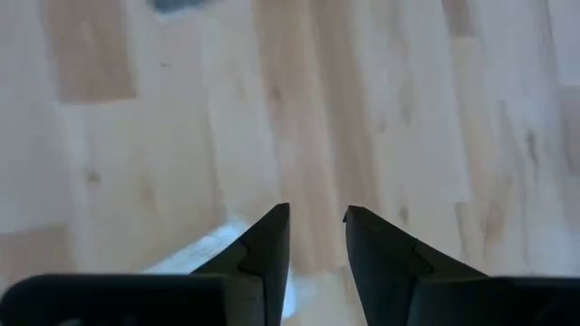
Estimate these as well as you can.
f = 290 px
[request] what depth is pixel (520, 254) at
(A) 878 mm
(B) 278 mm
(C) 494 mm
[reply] (B) 278 mm
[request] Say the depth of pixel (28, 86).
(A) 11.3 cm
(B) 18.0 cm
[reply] (B) 18.0 cm
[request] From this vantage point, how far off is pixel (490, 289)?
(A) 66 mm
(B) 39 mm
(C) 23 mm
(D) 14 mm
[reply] (B) 39 mm
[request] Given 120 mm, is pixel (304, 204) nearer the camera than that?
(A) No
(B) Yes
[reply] (A) No
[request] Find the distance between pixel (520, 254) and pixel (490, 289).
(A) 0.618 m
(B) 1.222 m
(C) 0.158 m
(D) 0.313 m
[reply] (D) 0.313 m
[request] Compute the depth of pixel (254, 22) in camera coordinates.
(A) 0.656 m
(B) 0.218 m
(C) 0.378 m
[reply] (B) 0.218 m
